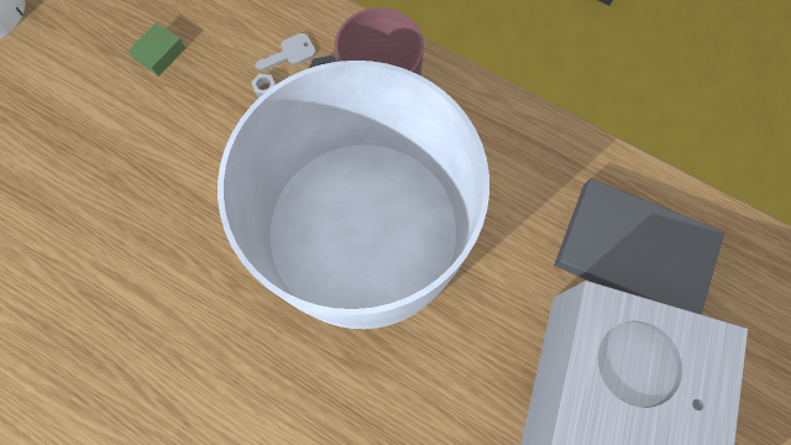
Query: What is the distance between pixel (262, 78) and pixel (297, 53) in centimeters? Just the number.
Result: 3
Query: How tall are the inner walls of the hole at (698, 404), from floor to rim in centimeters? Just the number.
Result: 1
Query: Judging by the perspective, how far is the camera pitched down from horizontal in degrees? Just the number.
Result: 73
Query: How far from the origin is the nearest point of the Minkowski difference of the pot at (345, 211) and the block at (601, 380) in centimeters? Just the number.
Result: 7
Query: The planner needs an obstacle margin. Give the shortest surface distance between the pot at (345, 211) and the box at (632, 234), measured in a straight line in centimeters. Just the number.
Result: 7
